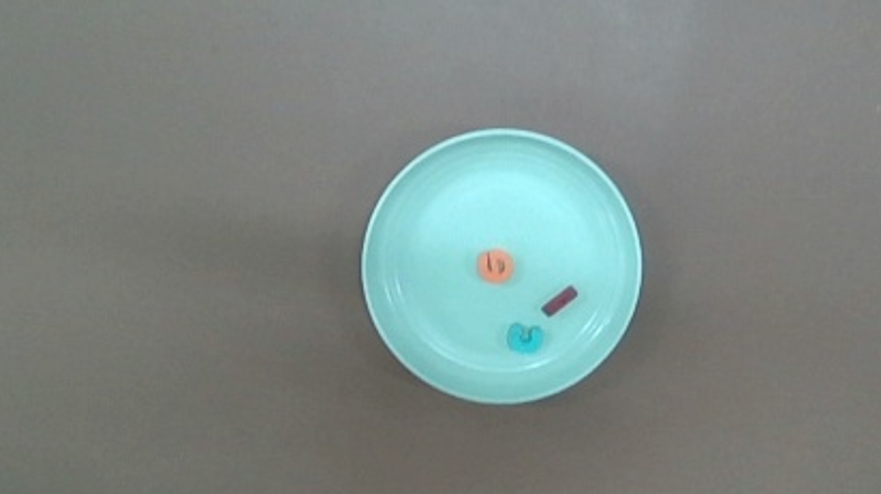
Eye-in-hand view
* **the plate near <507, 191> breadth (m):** 0.20
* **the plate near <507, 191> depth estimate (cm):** 60
